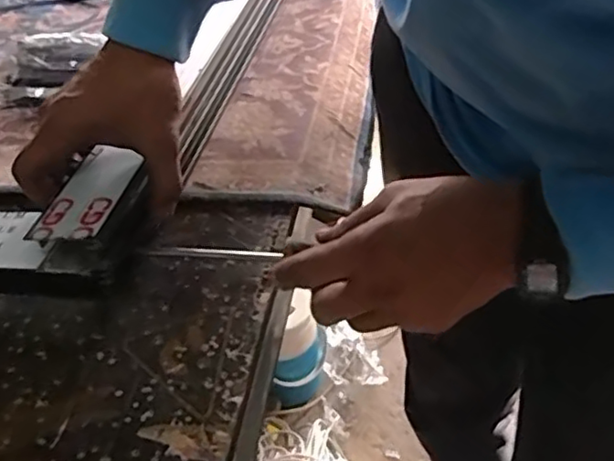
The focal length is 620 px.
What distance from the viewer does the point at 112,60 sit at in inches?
17.11

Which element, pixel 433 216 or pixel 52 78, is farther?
pixel 52 78

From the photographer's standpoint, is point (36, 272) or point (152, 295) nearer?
point (36, 272)

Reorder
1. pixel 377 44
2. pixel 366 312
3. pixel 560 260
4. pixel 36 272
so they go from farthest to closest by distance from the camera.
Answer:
pixel 377 44 > pixel 36 272 > pixel 366 312 > pixel 560 260

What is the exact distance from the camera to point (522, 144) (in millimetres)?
434

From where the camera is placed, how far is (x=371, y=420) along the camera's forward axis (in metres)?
1.210

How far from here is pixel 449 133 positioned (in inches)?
17.95

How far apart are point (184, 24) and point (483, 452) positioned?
663mm

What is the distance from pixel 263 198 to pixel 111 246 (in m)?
0.161

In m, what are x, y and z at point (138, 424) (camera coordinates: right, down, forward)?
(-0.105, 0.121, 0.388)

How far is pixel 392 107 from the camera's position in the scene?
58.1 cm

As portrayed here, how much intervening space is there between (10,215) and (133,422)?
201mm

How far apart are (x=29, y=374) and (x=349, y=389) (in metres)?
0.906

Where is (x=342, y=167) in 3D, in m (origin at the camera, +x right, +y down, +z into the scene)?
(0.033, -0.058, 0.585)

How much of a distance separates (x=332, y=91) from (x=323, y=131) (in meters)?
0.072

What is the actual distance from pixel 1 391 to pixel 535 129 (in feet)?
1.329

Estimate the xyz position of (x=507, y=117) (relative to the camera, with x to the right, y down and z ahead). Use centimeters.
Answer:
(14.1, -7.9, 44.4)

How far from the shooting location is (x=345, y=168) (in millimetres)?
587

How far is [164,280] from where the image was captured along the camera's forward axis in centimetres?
48.4

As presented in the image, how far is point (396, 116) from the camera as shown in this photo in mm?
584

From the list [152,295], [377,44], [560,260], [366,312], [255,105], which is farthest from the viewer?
[255,105]

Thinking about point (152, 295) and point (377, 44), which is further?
point (377, 44)

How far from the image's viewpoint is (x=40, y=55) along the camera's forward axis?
2.400 feet
